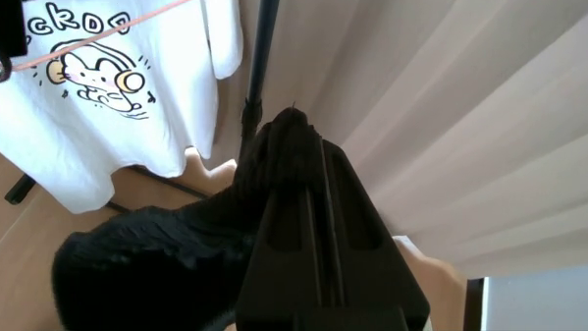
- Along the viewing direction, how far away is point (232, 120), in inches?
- 36.8 inches
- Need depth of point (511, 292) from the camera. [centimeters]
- 111.6 centimeters
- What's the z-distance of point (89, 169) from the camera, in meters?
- 0.711 meters
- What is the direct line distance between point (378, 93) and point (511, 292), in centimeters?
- 97.6 centimeters
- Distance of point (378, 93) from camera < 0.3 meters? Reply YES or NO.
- NO
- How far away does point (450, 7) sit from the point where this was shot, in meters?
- 0.438 meters
